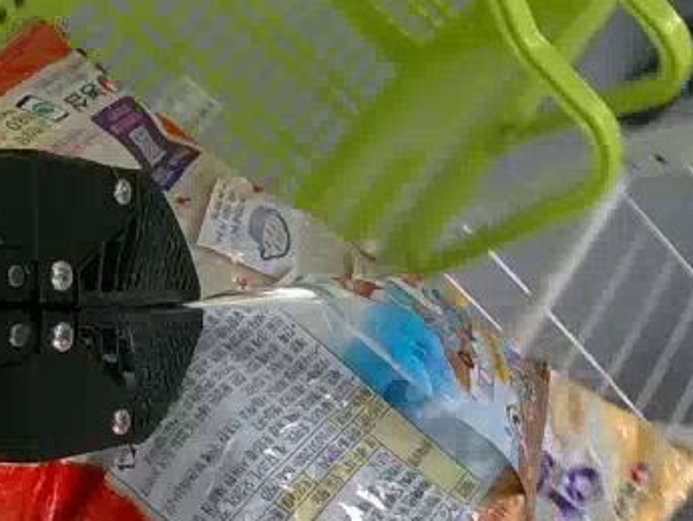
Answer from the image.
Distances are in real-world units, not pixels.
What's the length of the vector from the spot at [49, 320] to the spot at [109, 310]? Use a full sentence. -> The spot at [49, 320] and the spot at [109, 310] are 15 millimetres apart.
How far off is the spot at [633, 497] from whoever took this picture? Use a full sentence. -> Looking through the camera, the spot at [633, 497] is about 531 millimetres away.
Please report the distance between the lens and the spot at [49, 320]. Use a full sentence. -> The spot at [49, 320] lies at roughly 133 millimetres from the camera.
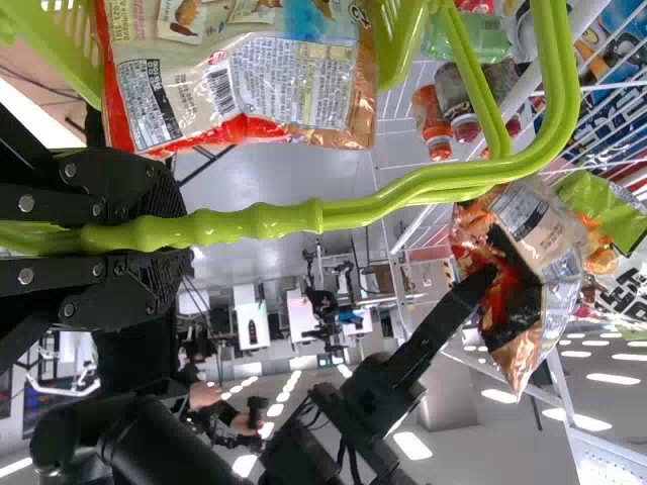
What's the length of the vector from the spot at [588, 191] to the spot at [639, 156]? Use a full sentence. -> The spot at [588, 191] and the spot at [639, 156] are 66 millimetres apart.
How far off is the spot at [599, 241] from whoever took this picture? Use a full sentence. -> Looking through the camera, the spot at [599, 241] is about 461 millimetres away.
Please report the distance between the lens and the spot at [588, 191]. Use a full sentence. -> The spot at [588, 191] lies at roughly 452 millimetres from the camera.
